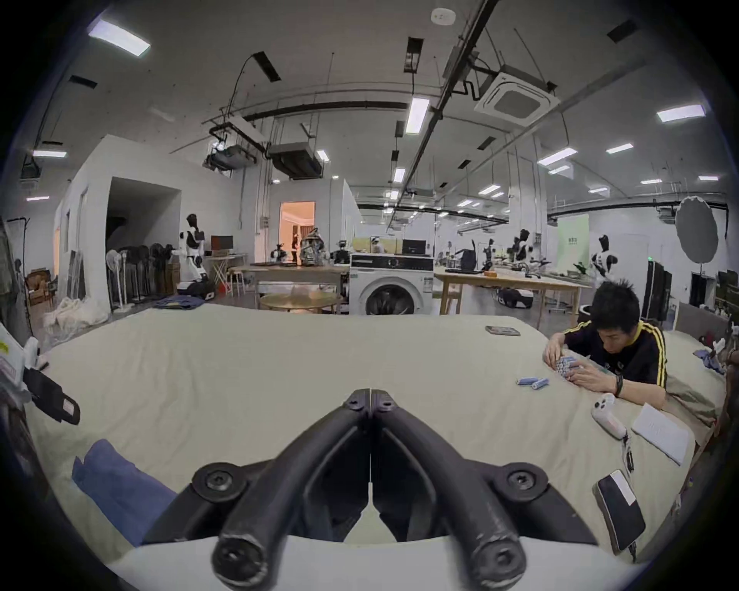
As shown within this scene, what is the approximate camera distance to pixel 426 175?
803.6 cm

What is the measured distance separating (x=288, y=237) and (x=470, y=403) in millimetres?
7220

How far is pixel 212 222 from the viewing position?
450.2cm

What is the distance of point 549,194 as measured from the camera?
5341mm

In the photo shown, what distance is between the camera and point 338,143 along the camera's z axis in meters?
7.002

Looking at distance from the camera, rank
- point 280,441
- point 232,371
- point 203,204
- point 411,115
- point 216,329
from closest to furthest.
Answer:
1. point 280,441
2. point 232,371
3. point 216,329
4. point 411,115
5. point 203,204

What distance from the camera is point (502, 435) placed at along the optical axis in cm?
29.7

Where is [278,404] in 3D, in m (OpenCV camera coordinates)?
(-0.185, 0.221, 0.386)

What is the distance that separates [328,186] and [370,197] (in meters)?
2.698

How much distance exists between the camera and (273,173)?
229.93 inches

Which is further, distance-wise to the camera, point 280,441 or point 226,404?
point 226,404

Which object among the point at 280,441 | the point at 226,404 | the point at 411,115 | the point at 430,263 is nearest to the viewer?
the point at 280,441

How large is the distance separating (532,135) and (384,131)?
200.11 inches

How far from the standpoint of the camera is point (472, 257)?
1.967 metres

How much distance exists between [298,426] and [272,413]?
0.207 feet

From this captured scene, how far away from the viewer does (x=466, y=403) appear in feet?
1.321

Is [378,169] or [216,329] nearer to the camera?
[216,329]

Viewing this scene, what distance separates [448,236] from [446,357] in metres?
7.967

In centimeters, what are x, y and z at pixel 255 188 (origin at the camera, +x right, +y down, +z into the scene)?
(-326.1, -306.7, 525.6)

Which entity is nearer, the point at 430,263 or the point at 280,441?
the point at 280,441

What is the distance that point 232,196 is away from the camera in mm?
5119

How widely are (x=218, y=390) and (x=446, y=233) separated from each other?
8.401 meters

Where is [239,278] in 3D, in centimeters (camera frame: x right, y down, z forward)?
(-280.5, -37.3, 419.2)
